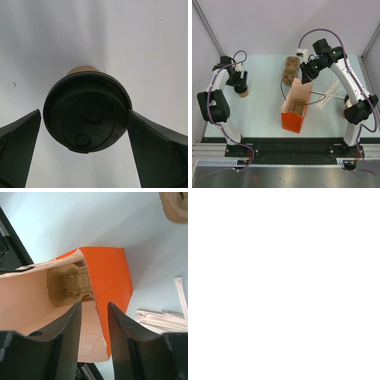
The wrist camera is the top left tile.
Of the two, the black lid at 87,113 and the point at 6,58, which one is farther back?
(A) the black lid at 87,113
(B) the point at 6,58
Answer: (B) the point at 6,58
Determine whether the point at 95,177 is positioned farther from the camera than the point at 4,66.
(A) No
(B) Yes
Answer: (B) Yes
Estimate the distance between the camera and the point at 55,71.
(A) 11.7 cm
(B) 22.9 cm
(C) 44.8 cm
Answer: (B) 22.9 cm
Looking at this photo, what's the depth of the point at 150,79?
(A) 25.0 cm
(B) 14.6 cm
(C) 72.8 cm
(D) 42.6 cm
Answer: (A) 25.0 cm
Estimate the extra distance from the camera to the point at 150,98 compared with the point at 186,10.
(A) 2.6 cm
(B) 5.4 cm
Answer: (B) 5.4 cm
